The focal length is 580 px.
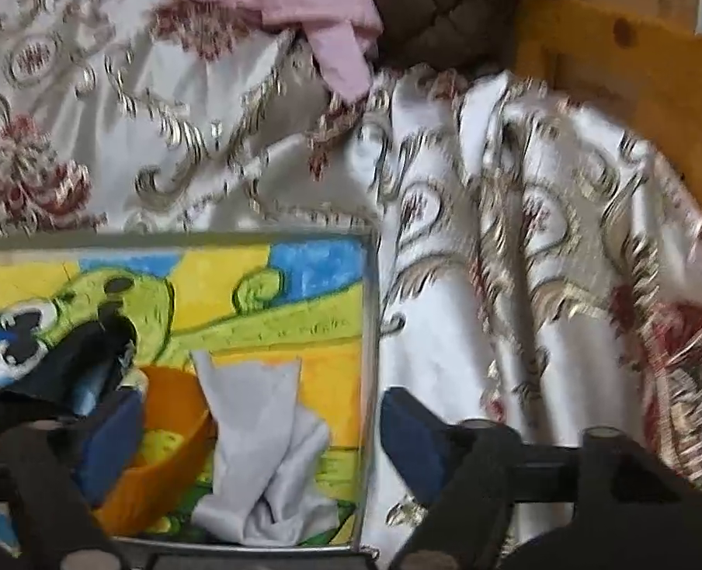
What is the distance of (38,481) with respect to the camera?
6.8cm

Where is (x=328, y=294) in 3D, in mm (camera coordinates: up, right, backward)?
(-6, -15, -385)

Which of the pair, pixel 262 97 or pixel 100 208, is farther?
pixel 262 97

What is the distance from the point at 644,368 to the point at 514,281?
11.5 cm

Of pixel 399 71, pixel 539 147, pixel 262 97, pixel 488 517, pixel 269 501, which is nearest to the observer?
pixel 488 517

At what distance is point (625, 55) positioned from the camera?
419mm

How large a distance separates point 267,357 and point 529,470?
26.7 centimetres

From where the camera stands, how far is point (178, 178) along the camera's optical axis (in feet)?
1.63

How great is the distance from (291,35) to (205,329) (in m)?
0.38

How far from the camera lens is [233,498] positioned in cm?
21.3

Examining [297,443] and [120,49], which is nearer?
[297,443]

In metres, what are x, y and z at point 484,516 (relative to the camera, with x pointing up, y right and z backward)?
(-0.030, 0.018, -0.070)

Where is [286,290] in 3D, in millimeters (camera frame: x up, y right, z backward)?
(-3, -44, -390)

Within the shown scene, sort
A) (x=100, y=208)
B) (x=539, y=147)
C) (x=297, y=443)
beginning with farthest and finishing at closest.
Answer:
(x=100, y=208) → (x=539, y=147) → (x=297, y=443)

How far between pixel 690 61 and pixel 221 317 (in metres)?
0.39

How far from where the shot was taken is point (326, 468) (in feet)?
0.87

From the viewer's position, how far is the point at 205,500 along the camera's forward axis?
20.7 cm

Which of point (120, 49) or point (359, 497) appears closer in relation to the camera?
point (359, 497)

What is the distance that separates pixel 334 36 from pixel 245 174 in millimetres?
223

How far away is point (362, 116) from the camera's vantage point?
59.2 cm

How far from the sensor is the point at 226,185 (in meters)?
0.48

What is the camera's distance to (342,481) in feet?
0.84

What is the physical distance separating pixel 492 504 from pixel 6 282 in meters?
0.45
